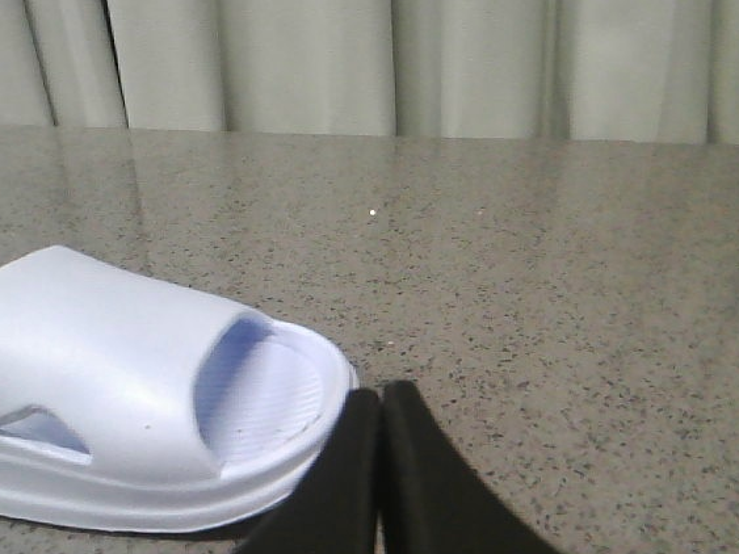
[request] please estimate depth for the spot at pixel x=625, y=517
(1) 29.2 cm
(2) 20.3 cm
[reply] 2
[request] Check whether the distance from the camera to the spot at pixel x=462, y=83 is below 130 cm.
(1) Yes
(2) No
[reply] 1
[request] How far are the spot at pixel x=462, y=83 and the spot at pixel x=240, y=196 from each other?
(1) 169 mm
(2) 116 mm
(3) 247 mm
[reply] 3
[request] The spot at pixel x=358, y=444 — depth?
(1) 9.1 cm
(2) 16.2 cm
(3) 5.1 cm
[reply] 1
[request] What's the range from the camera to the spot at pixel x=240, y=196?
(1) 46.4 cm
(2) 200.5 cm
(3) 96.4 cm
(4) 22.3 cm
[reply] 1
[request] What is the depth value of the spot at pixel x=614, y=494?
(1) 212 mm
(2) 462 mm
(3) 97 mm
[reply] 1
